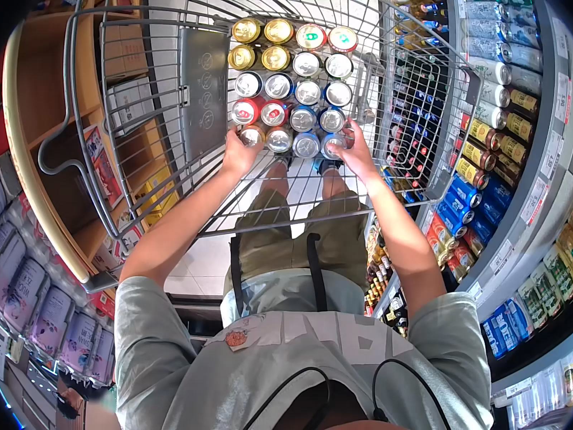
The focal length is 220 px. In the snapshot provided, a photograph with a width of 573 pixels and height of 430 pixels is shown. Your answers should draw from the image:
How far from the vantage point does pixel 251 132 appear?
52.5 centimetres

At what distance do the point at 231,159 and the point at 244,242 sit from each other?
27.6 cm

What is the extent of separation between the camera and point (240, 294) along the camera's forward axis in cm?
49.8

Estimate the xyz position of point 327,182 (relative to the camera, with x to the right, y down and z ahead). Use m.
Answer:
(0.184, -0.145, 0.967)

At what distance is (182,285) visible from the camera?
1913mm

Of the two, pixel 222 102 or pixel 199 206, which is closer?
pixel 199 206

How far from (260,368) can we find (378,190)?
0.36 m

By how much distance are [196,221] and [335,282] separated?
1.162 ft

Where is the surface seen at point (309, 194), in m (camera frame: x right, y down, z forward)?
(0.111, -0.100, 1.039)

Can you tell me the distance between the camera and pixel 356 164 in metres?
0.44

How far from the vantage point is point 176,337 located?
8.01 inches

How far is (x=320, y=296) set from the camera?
47.0cm

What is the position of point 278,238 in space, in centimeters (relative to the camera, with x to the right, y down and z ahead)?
(-2.1, 6.6, 61.6)

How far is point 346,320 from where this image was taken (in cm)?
26.8

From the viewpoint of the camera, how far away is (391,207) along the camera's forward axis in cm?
37.6

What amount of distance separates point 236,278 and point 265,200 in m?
0.31

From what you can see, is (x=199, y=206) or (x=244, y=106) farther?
(x=244, y=106)

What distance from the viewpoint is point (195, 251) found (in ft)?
5.74

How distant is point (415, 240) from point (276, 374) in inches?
12.12

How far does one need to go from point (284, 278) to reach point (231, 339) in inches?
12.24
